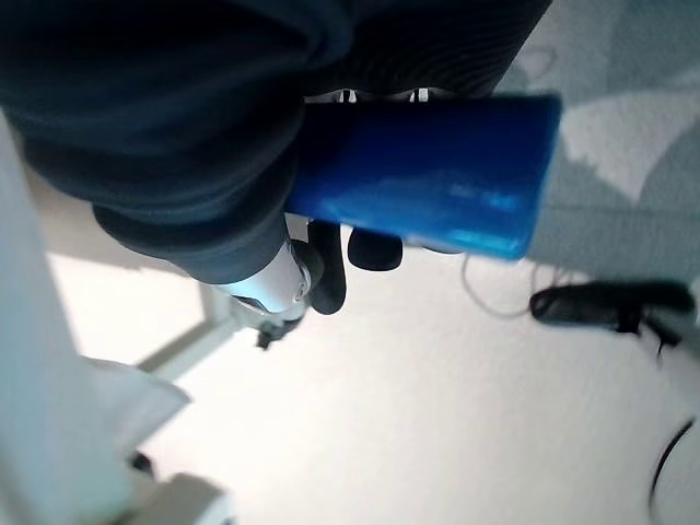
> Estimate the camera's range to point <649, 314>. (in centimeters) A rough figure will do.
47 cm or so.
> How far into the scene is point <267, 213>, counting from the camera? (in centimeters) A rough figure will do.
Looks like 7 cm.
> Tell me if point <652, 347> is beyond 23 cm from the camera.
yes
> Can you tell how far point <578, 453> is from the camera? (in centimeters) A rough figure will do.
Roughly 64 cm.
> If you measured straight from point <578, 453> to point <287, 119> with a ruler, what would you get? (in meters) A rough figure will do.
Close to 0.81 m.
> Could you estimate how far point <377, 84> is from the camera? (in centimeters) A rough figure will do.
It's roughly 9 cm from the lens.
